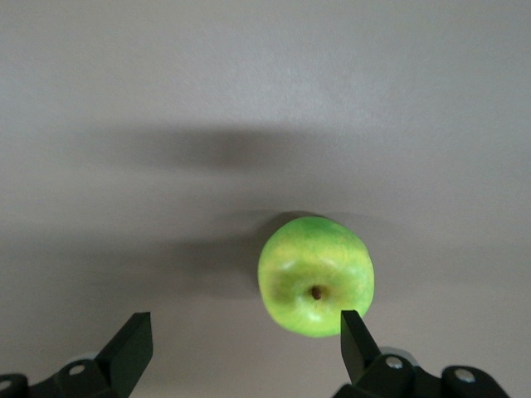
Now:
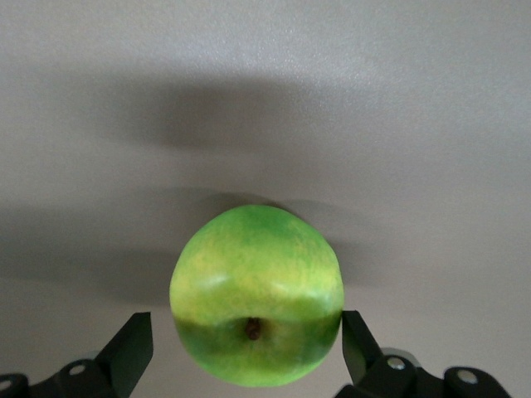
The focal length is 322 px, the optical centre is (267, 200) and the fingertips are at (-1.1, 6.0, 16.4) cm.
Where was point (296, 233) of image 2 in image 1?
[338, 230]
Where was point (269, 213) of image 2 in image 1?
[318, 220]
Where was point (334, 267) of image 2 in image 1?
[365, 250]
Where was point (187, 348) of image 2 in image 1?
[272, 312]
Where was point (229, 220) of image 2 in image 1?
[293, 226]
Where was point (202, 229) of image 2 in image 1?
[274, 234]
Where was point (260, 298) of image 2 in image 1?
[320, 269]
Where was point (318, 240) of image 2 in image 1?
[352, 235]
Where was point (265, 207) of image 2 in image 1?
[315, 217]
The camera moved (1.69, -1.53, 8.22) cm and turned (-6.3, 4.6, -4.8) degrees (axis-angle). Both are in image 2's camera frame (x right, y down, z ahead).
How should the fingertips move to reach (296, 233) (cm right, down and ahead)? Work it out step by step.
In image 1: (338, 230)
Lens distortion: small
Corrected for the turn = (338, 230) rotated by (6.3, -4.6, 4.8) degrees = (310, 199)
Disparity in y = 199 - 233 = -34 px
Pixels from centre = 199 - 200 = -1 px
Depth = (focal length × move down - pixels from centre × move ahead) / disparity = (322 × (-1.53) - (-1) × 8.22) / (-34) = (-492.66 - (-8.22)) / (-34) = -484.44 / (-34) = 14.2 cm
Right of the camera = (x - centre x) × depth / focal length = (296 - 267) × 14.2 / 322 = 1.3 cm
Down from the camera = (y - centre y) × depth / focal length = (233 - 200) × 14.2 / 322 = 1.5 cm
From the fingertips = (right, down, depth) - fingertips = (1.3, 1.5, 14.2) - (-1.1, 6.0, 16.4) = (2.4, -4.5, -2.2) cm
Between the fingers? no
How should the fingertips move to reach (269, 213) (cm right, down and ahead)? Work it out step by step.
In image 1: (318, 220)
Lens distortion: small
Corrected for the turn = (318, 220) rotated by (6.3, -4.6, 4.8) degrees = (291, 188)
Disparity in y = 188 - 213 = -25 px
Pixels from centre = 188 - 200 = -12 px
Depth = (focal length × move down - pixels from centre × move ahead) / disparity = (322 × (-1.53) - (-12) × 8.22) / (-25) = (-492.66 - (-98.64)) / (-25) = -394.02 / (-25) = 15.8 cm
Right of the camera = (x - centre x) × depth / focal length = (269 - 267) × 15.8 / 322 = 0.1 cm
Down from the camera = (y - centre y) × depth / focal length = (213 - 200) × 15.8 / 322 = 0.6 cm
From the fingertips = (right, down, depth) - fingertips = (0.1, 0.6, 15.8) - (-1.1, 6.0, 16.4) = (1.2, -5.4, -0.6) cm
Between the fingers? no
